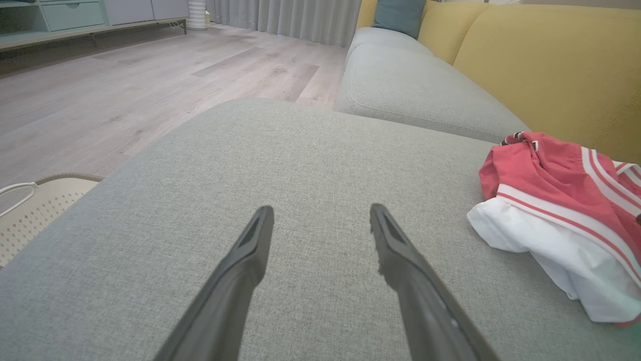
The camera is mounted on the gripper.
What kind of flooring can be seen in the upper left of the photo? It is a light wood-look floor.
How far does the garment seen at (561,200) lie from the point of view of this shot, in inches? 8 inches
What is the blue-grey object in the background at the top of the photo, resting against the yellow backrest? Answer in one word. Cushion
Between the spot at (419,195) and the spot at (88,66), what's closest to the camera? The spot at (419,195)
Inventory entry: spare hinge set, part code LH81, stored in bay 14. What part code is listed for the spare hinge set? The part code listed is LH81.
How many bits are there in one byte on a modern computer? Eight bits
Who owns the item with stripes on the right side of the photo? The photo can't show who owns it.
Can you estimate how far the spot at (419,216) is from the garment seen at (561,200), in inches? 5 inches
